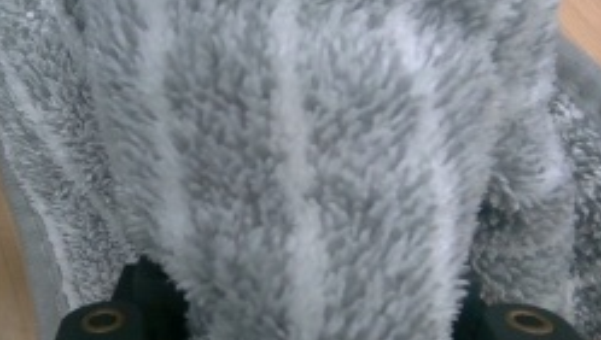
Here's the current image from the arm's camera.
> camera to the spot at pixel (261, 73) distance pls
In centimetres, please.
6.8
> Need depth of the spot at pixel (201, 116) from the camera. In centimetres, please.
6.9
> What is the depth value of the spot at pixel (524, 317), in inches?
3.0
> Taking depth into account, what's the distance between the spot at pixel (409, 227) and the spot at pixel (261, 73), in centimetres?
2.8
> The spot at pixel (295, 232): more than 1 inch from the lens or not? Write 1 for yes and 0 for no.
1
